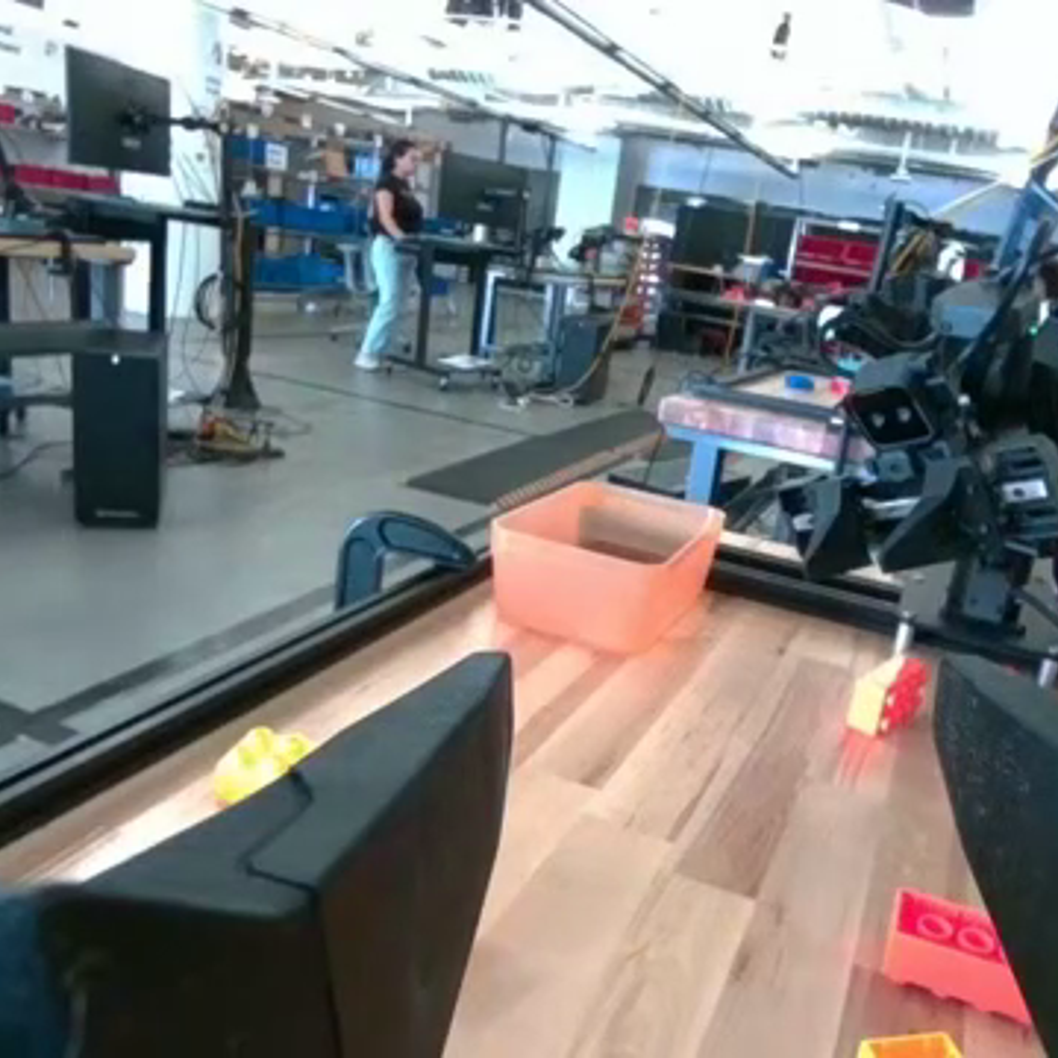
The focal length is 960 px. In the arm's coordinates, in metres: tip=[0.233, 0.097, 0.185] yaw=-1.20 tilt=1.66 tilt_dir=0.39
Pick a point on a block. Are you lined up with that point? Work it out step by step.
Block: at (947, 956)
Where the gripper would land if lowered vertically: below the picture
Gap right in the picture ~ 0.127 m
Gap up in the picture ~ 0.209 m
Picture right, in the arm's axes = (cos(yaw), sin(yaw)) = (cos(-1.20), sin(-1.20)) = (0.362, -0.932)
Picture up, in the arm's axes = (-sin(yaw), cos(yaw)) = (0.932, 0.362)
Move = gap right * picture right + gap up * picture up = 0.127 * (0.362, -0.932) + 0.209 * (0.932, 0.362) = (0.241, -0.043) m
Goal = tip + move = (0.233, 0.097) + (0.241, -0.043) = (0.474, 0.054) m
Length of the move = sqrt(0.241**2 + (-0.043)**2) = 0.245 m
Lined up (within 0.02 m)? 0.245 >= 0.02, so no
